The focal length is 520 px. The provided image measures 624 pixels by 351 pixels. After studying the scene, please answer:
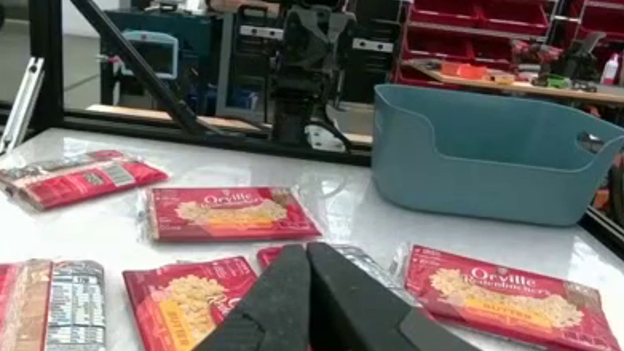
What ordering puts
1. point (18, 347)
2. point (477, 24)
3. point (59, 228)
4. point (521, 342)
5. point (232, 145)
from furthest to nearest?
1. point (477, 24)
2. point (232, 145)
3. point (59, 228)
4. point (521, 342)
5. point (18, 347)

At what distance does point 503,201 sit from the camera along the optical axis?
0.601 m

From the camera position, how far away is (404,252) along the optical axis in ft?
1.625

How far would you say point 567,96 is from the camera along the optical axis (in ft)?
9.961

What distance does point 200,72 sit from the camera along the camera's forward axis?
9.343 feet

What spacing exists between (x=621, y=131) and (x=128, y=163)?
1.841 feet

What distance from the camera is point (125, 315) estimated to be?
0.352 metres

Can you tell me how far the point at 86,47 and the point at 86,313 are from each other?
12.632 ft

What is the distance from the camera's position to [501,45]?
379.8 cm

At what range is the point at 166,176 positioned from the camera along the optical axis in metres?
0.602

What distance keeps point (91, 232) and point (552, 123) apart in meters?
0.606

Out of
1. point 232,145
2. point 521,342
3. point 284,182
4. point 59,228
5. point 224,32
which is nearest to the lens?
point 521,342

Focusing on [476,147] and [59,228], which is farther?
[476,147]

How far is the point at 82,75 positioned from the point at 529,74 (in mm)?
3038

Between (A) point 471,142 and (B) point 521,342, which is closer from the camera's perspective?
(B) point 521,342

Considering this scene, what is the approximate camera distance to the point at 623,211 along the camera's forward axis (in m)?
2.942

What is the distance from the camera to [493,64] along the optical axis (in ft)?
11.806

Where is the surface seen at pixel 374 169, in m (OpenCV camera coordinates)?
(0.075, -0.007, 0.658)

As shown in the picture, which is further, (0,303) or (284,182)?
(284,182)

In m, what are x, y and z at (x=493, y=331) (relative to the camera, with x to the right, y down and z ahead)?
(0.134, 0.116, 0.404)

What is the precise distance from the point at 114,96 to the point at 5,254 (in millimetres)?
2582

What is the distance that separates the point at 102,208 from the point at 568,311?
1.399 ft

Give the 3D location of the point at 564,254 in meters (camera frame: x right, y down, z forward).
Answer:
(0.260, 0.082, 0.571)
